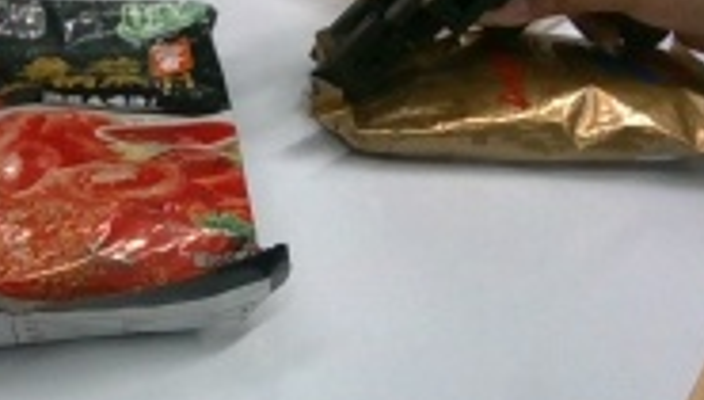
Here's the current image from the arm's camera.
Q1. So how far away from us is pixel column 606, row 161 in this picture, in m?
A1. The camera is 0.359 m from pixel column 606, row 161.

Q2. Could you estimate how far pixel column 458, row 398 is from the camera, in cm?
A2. About 24.1 cm.

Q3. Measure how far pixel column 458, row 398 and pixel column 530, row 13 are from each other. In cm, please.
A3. Roughly 16.0 cm in a straight line.

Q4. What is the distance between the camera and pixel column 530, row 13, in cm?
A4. 32.6 cm.

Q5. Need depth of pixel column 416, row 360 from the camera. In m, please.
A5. Depth: 0.251 m.

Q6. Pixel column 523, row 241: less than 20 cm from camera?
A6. no

